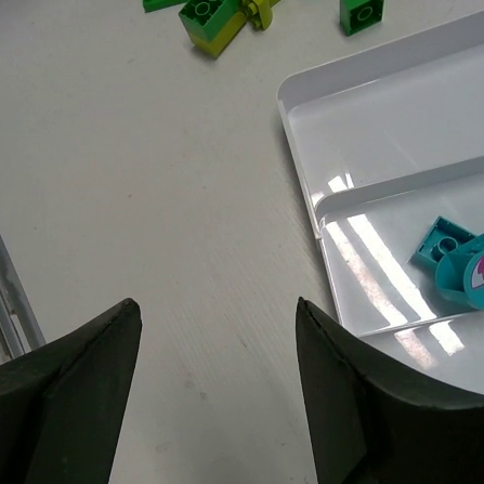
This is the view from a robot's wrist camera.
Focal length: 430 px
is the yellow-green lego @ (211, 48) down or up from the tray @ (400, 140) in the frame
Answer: up
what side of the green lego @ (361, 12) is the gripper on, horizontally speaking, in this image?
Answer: left
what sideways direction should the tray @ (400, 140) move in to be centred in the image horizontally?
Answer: left
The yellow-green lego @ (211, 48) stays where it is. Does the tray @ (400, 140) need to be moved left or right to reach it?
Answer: left
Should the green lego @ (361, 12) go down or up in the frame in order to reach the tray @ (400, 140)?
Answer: down
